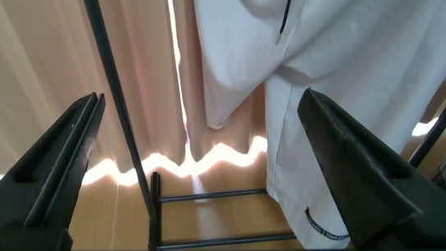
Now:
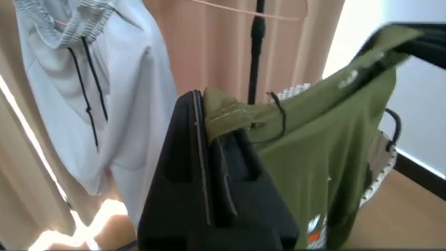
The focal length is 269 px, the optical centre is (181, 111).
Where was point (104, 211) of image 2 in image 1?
[214, 152]
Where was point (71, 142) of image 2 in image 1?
[231, 39]
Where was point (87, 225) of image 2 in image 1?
[196, 160]
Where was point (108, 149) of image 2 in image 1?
[291, 43]
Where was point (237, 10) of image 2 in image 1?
out of view
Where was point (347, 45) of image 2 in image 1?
out of view
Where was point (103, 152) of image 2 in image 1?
[280, 49]
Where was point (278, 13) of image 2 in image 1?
out of view
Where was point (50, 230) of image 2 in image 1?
[160, 154]
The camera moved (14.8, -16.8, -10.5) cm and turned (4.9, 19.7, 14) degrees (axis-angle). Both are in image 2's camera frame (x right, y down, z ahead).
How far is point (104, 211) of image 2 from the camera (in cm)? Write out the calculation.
Same point in image 1: (214, 152)
Lens distortion: small
Without the rotation = (214, 152) rotated by (-4.9, -19.7, -14) degrees = (133, 178)
Parallax in y = 178 - 211 = -33 px
Pixels from centre = 178 - 111 = 67 px
Depth = (focal length × move down - pixels from centre × move ahead) / parallax = (269 × (-16.8) - 67 × (-10.5)) / (-33) = (-4519.2 - (-703.5)) / (-33) = -3815.7 / (-33) = 115.6 cm
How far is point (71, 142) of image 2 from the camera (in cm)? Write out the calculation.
Same point in image 1: (231, 39)
Lens distortion: small
Without the rotation = (231, 39) rotated by (-4.9, -19.7, -14) degrees = (122, 64)
Parallax in y = 64 - 142 = -78 px
Pixels from centre = 64 - 111 = -47 px
Depth = (focal length × move down - pixels from centre × move ahead) / parallax = (269 × (-16.8) - (-47) × (-10.5)) / (-78) = (-4519.2 - 493.5) / (-78) = -5012.7 / (-78) = 64.3 cm
